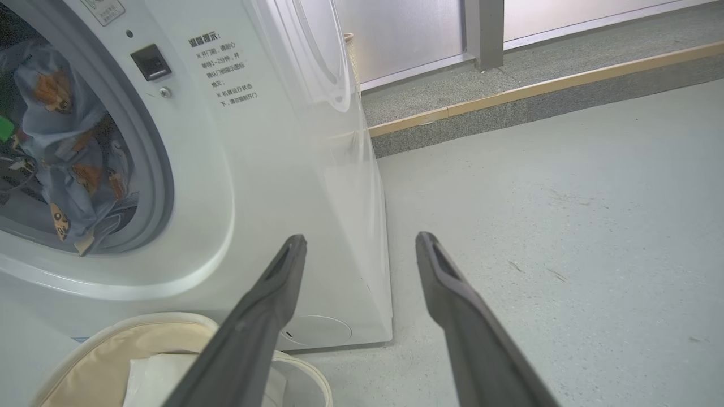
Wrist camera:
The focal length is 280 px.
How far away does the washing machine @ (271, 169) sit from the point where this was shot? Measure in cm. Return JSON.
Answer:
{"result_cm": 23.8}
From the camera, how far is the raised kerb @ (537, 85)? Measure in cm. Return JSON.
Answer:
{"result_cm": 79.6}
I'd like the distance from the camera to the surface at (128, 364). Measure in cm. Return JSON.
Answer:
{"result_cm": 41.9}
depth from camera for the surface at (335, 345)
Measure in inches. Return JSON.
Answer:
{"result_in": 17.6}
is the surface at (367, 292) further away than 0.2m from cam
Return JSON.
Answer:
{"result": true}
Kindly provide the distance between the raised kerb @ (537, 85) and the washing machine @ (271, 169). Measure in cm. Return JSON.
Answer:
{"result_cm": 87.4}
